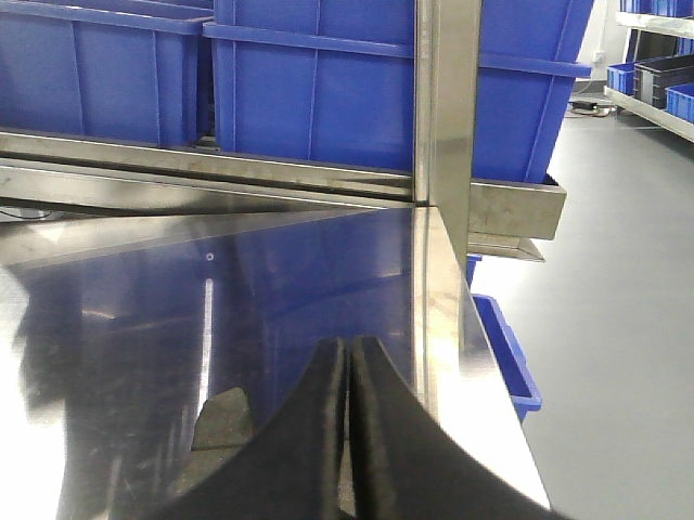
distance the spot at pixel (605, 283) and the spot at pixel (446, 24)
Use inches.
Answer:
66.2
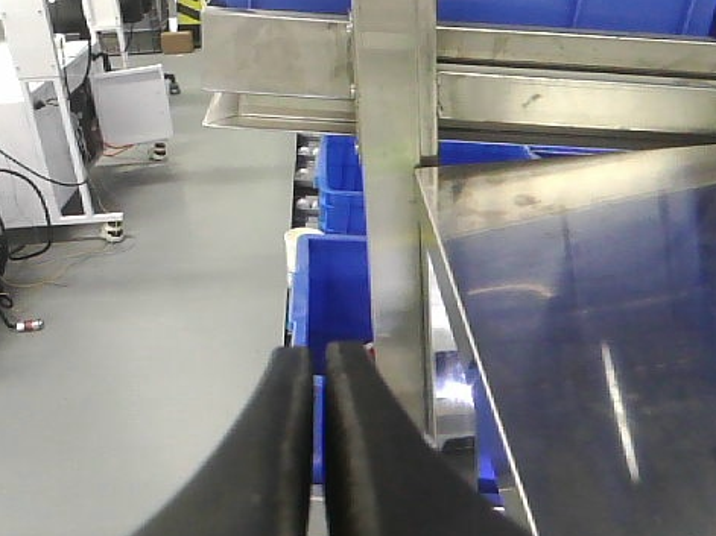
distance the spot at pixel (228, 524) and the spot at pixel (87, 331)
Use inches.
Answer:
74.6
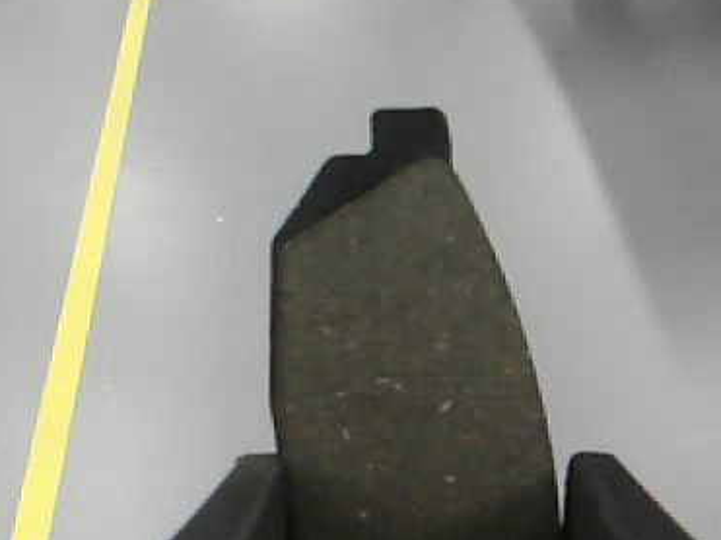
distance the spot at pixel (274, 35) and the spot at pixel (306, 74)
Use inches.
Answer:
9.0
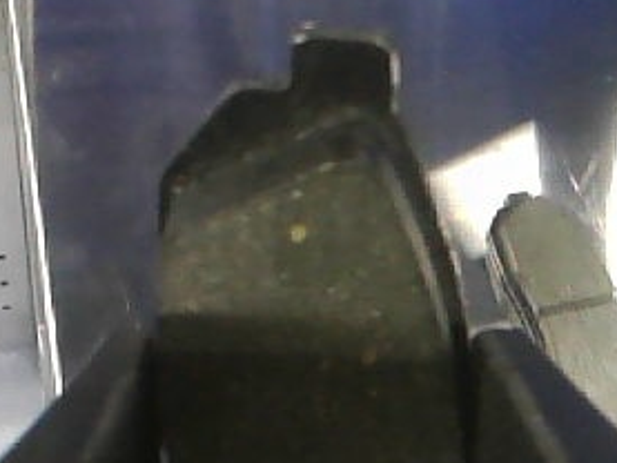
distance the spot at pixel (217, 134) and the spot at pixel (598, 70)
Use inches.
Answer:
15.1
